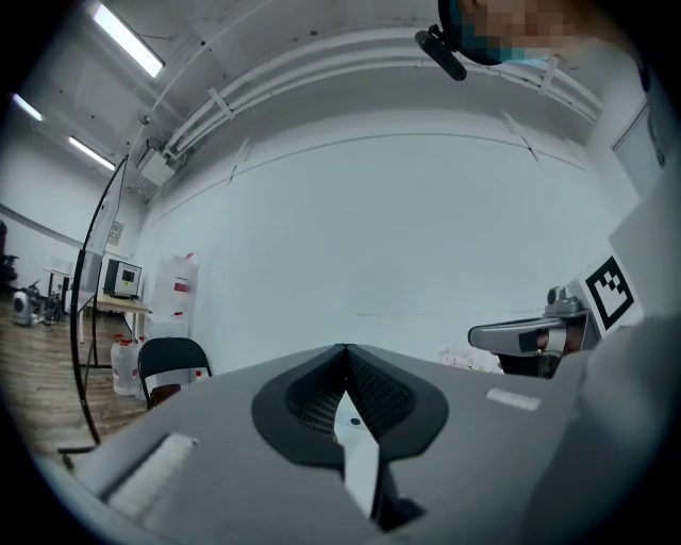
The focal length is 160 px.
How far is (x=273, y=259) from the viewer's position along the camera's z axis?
816 mm

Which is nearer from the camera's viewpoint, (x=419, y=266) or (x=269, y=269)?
(x=419, y=266)

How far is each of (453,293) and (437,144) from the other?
883 millimetres

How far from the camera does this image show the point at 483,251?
0.56 m

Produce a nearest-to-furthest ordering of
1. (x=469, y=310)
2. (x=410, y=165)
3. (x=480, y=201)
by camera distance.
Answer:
(x=469, y=310)
(x=480, y=201)
(x=410, y=165)

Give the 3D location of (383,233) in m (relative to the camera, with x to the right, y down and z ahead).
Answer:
(0.182, -0.165, 0.698)

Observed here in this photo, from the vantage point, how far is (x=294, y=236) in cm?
81.6

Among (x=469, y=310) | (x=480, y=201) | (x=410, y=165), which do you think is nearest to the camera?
(x=469, y=310)

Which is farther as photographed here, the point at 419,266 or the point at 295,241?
the point at 295,241

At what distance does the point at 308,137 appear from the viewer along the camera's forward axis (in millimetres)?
1051

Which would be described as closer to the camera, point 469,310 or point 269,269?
point 469,310

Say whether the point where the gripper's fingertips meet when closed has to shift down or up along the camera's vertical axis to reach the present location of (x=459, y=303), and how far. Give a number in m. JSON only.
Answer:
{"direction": "down", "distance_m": 0.079}

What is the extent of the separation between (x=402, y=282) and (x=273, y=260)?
645 millimetres

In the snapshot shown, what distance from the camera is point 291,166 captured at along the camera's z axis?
971 mm

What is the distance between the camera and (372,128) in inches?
34.91

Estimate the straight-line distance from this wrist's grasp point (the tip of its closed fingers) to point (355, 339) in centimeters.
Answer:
55.9

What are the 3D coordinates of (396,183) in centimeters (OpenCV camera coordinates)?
(27.3, -44.5, 74.1)

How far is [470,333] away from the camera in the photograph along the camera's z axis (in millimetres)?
153

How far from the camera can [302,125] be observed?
1150mm

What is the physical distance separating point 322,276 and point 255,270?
40.8cm

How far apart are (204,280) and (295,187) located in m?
0.91

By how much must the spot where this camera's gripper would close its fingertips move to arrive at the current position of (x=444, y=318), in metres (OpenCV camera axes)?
(0.387, 0.135, 0.443)

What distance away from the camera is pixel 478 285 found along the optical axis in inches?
21.36

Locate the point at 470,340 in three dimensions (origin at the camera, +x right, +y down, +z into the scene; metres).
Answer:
(0.149, 0.081, 0.150)

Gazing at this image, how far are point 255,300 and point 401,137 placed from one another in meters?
1.30

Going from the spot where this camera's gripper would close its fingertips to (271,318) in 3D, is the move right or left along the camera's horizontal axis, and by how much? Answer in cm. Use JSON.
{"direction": "left", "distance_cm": 35.8}

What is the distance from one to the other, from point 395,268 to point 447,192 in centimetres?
48.1
